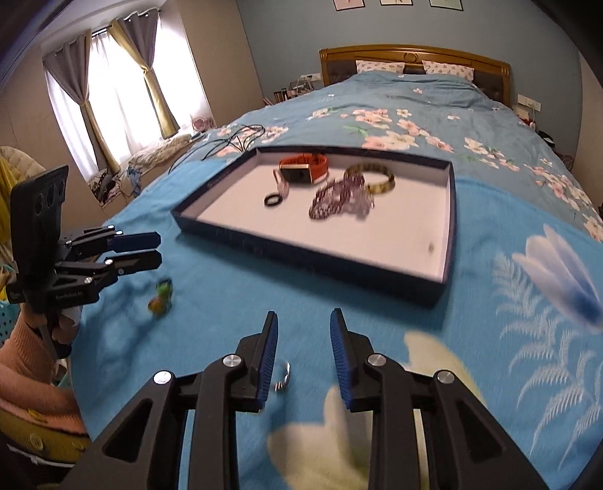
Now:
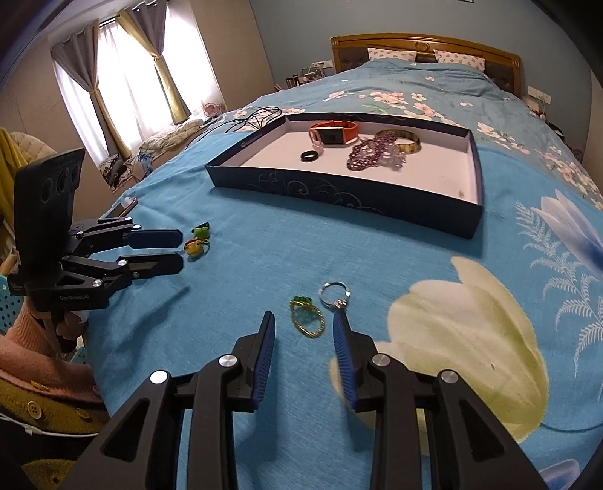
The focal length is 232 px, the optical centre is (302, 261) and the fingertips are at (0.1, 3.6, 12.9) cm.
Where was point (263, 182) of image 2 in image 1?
[221, 237]
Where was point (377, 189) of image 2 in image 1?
[331, 259]
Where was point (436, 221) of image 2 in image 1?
[393, 292]
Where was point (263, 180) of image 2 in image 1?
[221, 236]
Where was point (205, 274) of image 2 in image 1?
[166, 336]
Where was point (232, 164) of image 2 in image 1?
[193, 213]
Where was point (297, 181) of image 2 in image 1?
[252, 242]
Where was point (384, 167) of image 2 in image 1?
[349, 214]
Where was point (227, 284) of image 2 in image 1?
[185, 349]
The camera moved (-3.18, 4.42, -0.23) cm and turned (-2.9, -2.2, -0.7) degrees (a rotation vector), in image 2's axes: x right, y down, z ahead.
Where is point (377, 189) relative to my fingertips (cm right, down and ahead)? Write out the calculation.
Same point in image 1: (331, 259)
Lens distortion: too large to triangulate
Depth ≈ 16.1 cm
Right of the camera ≈ 5.6 cm
Down from the camera ≈ -5.4 cm
Offset = (right, down, depth) - fingertips = (5.6, -5.4, 16.1) - (0.1, 3.6, 12.9) = (5.5, -9.0, 3.2) cm
Would the fingertips close on that exact spot? no
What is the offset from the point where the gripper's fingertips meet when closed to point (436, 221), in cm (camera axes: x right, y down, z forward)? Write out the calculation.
Same point in image 1: (393, 292)
Lens distortion: too large to triangulate
Depth ≈ 15.0 cm
Right of the camera ≈ 10.0 cm
Down from the camera ≈ -3.0 cm
Offset = (right, down, depth) - fingertips = (10.0, -3.0, 15.0) - (0.1, 3.6, 12.9) = (9.9, -6.6, 2.1) cm
Would the fingertips close on that exact spot? no
